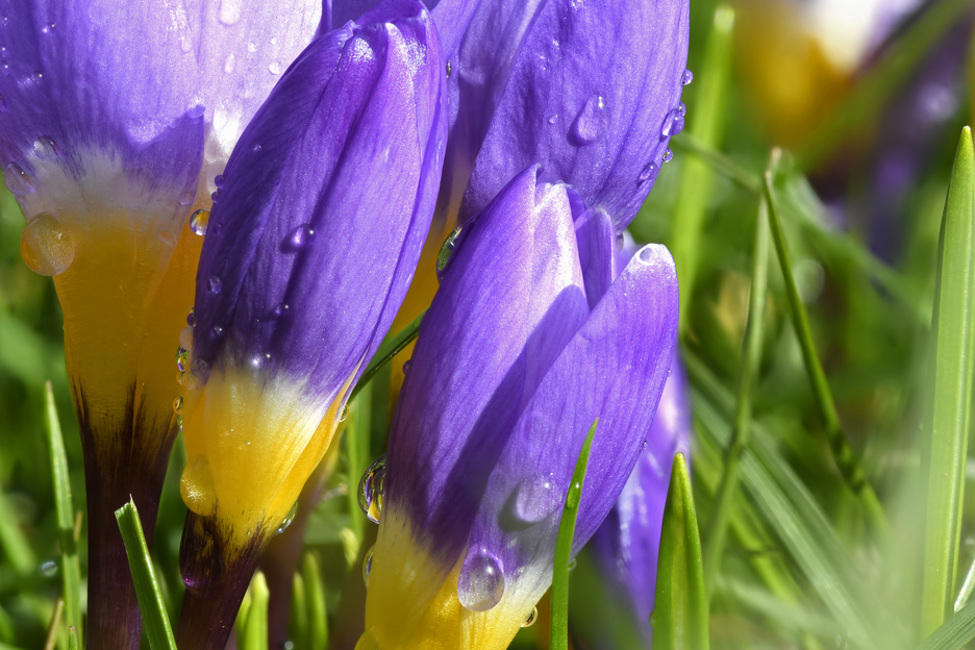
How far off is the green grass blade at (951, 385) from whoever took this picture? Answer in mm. 167 mm.
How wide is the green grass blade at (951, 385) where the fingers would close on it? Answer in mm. 3 mm.
